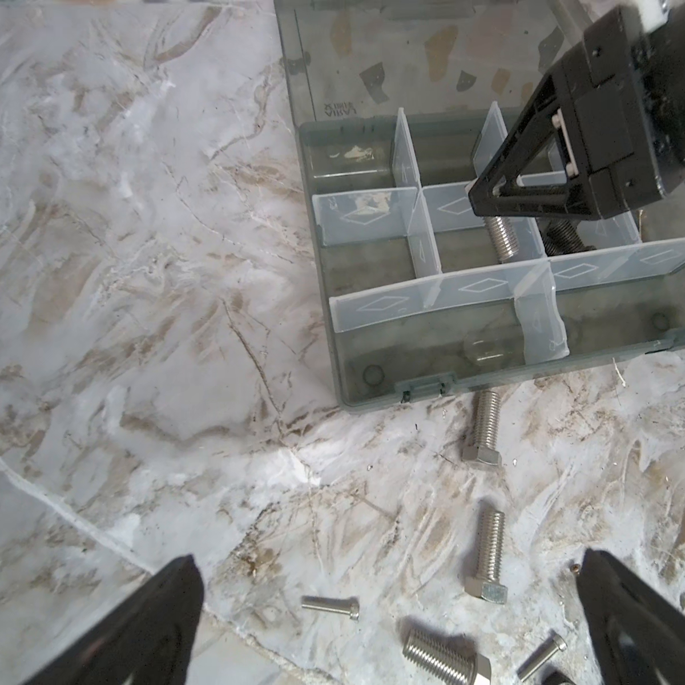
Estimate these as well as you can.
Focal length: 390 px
In this image, the translucent smoky-grey plastic organiser box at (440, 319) sits on the gripper's right.
In this image, the silver screw at (424, 650) sits on the gripper's right.
In this image, the shiny silver hex-head bolt at (482, 586) sits on the gripper's right.
The translucent smoky-grey plastic organiser box lies at roughly 0.299 metres from the camera.
As shown by the wrist cam, the gripper reaches the shiny silver hex-head bolt at (482, 586) in aim by moving down.
Along the gripper's pointing direction, the silver screw at (424, 650) lies ahead of the fingertips by 0.071 metres.
Looking down the gripper's axis, the fingertips are behind the shiny silver hex-head bolt at (482, 586) by 0.088 metres.
